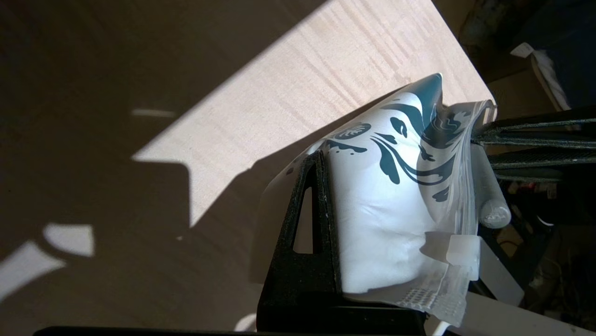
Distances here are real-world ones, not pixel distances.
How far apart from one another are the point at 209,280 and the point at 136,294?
41 millimetres

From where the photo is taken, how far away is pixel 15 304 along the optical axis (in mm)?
152

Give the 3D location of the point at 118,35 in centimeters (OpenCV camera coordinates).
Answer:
(-10.8, -8.1, 18.0)

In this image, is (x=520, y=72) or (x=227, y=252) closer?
(x=227, y=252)

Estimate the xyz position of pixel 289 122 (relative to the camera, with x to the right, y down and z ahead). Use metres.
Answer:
(-0.006, -0.036, 0.222)

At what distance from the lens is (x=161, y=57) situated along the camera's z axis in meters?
0.19

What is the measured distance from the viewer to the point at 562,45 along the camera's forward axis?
100.8cm

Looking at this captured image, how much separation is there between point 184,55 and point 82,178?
0.10 m

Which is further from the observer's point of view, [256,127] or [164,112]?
[256,127]

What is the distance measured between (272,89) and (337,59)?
0.211ft

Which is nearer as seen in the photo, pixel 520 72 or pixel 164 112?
pixel 164 112

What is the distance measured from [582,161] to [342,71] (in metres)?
0.16

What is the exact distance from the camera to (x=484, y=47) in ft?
4.69

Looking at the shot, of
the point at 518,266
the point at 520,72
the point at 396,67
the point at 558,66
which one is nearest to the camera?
the point at 396,67

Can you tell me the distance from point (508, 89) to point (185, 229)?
1504 mm

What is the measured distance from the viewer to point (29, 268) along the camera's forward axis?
155 millimetres

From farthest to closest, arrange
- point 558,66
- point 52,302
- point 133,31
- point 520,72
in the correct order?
point 520,72, point 558,66, point 133,31, point 52,302

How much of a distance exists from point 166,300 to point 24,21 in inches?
6.77

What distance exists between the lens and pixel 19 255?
15.4 cm

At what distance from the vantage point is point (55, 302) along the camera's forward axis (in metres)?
0.16

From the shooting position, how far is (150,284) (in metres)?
0.18

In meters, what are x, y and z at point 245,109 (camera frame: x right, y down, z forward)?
(-0.036, -0.043, 0.209)

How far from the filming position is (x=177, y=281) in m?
0.18
